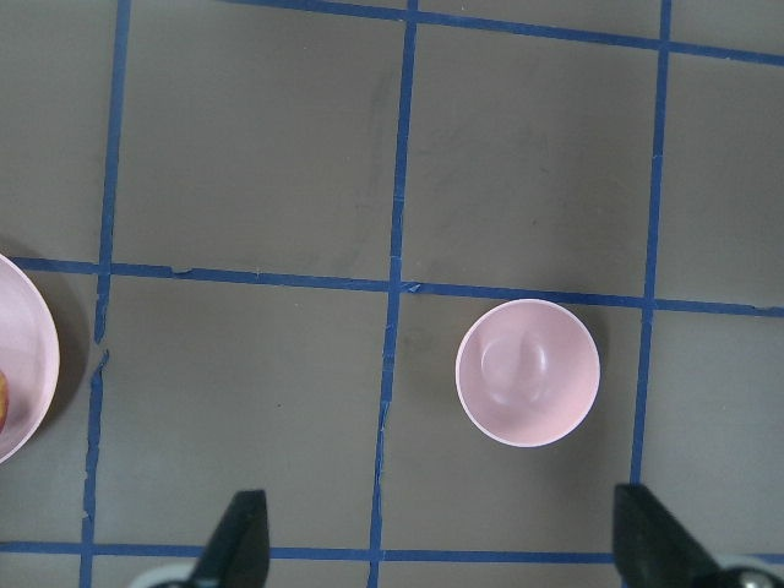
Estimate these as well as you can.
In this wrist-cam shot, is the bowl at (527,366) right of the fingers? Yes
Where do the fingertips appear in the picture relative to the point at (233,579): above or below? Above
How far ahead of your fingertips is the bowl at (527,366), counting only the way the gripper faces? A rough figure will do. Approx. 35 centimeters
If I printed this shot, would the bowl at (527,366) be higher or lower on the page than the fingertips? Higher
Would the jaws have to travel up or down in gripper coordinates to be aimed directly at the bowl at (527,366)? Down
